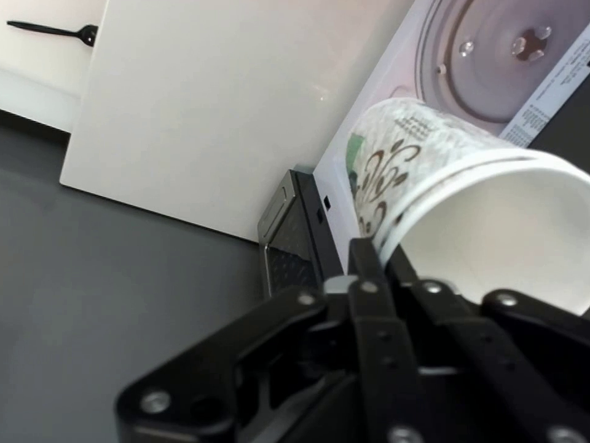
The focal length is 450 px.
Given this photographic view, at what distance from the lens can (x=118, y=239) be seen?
0.568m

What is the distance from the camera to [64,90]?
65.6 cm

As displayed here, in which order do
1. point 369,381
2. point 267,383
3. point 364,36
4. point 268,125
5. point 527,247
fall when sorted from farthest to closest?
point 268,125 → point 364,36 → point 527,247 → point 267,383 → point 369,381

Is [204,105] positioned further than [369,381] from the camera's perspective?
Yes

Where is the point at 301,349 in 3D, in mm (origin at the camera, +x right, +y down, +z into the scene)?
(2, 34, 119)

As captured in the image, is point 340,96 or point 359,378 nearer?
point 359,378

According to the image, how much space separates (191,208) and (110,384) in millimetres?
269

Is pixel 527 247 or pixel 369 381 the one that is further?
pixel 527 247

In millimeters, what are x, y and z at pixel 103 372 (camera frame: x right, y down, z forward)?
(-185, 146, 433)

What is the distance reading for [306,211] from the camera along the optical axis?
1.730 ft

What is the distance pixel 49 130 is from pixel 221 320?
0.384 m

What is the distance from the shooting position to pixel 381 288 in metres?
0.128

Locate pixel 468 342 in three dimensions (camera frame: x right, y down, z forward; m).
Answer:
(0.037, 0.026, 0.096)

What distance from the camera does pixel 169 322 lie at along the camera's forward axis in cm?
50.8

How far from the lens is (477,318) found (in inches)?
4.16

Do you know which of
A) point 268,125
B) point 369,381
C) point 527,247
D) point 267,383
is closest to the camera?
point 369,381

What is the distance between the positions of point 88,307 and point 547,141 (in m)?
0.447

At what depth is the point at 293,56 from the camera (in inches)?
20.78

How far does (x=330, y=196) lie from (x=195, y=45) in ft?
0.754

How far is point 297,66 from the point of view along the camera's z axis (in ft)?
1.759

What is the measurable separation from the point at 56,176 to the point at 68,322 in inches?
9.08

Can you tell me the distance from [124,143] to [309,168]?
24.0cm

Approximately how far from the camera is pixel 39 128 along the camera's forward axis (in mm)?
645
